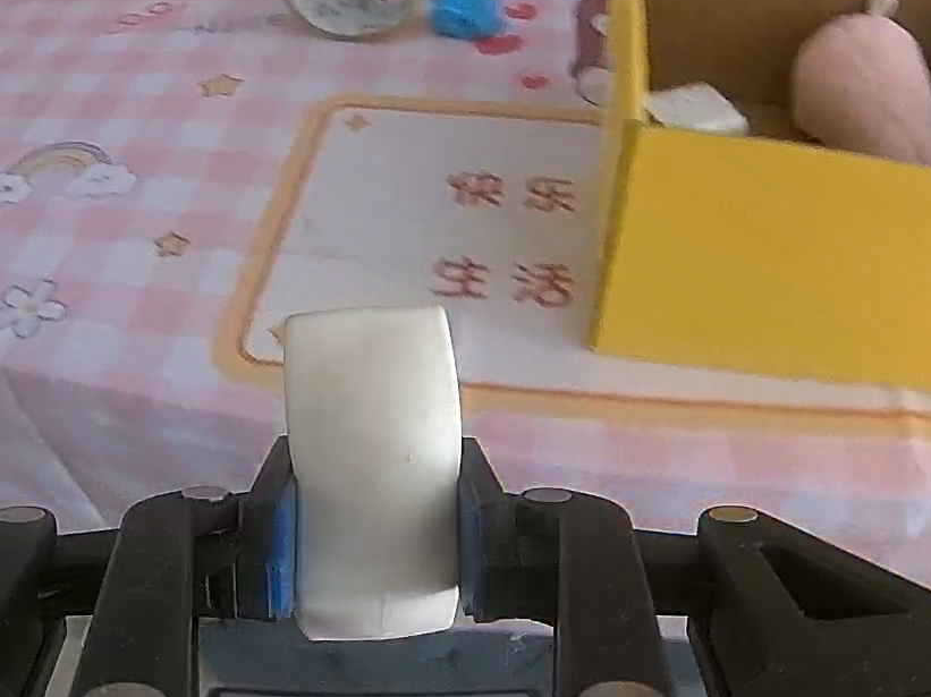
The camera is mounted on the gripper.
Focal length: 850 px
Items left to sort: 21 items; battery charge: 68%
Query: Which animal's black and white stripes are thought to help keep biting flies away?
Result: The zebra's stripes are thought to help keep biting flies away.
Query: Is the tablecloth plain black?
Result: No, the tablecloth is not plain black.
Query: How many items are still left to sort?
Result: There are 21 items left to sort.
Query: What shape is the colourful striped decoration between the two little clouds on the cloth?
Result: A rainbow-like arch
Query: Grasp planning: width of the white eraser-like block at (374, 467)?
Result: About 0.9 inches across.
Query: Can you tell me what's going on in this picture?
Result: A black gripper holds a white block in front of a table with a pink checked cloth and an open yellow box with a few things inside.
